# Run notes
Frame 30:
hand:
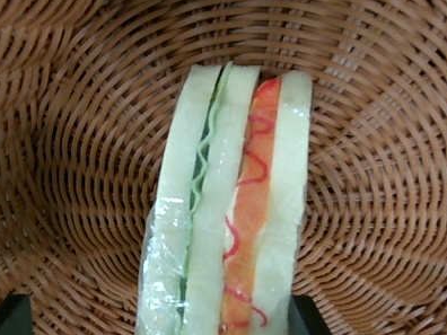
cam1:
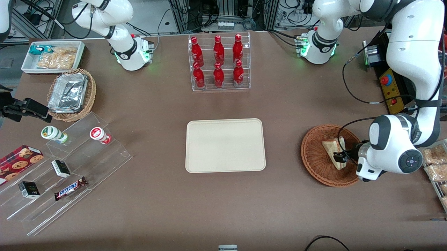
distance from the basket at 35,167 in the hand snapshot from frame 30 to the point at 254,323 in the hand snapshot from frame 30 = 138 millimeters.
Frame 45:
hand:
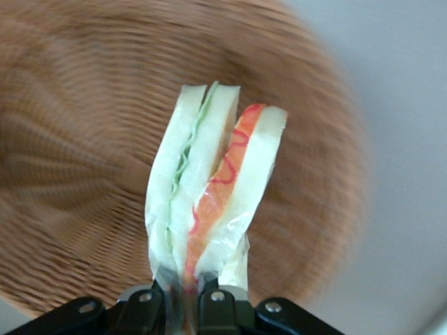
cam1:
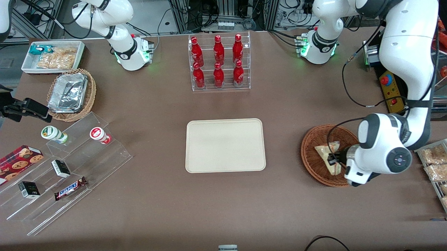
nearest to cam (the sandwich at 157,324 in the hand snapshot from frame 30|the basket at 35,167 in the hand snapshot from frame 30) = The sandwich.
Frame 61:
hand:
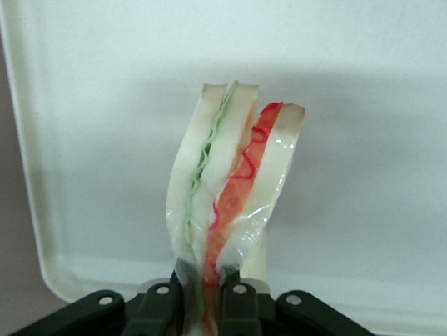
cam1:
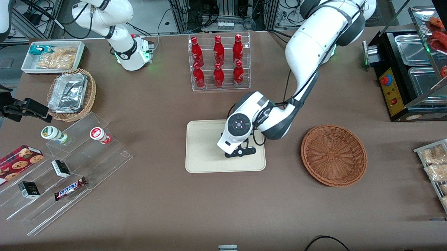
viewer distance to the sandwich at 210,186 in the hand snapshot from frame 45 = 130 millimeters.
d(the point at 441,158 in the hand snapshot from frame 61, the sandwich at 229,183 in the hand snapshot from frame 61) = 173 millimeters.
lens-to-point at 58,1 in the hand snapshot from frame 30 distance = 157 millimeters.
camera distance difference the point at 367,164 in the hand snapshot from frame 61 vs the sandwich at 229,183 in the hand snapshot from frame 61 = 94 millimeters.
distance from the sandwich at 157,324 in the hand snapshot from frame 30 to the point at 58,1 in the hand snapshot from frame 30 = 121 millimeters.
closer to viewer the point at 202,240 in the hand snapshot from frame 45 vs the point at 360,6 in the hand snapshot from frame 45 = The point at 202,240 in the hand snapshot from frame 45.
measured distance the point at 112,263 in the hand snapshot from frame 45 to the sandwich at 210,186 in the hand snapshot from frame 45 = 200 millimeters.
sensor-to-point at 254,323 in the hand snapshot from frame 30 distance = 142 millimeters.
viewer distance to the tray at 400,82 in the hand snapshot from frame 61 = 197 millimeters.
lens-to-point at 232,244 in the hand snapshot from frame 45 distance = 128 millimeters.
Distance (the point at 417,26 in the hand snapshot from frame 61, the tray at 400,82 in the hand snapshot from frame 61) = 33 millimeters.
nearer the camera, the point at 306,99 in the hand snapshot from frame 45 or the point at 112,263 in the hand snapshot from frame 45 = The point at 306,99 in the hand snapshot from frame 45.
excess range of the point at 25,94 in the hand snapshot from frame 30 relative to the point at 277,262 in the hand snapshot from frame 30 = 43 millimeters.
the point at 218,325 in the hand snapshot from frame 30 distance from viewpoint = 143 millimeters.
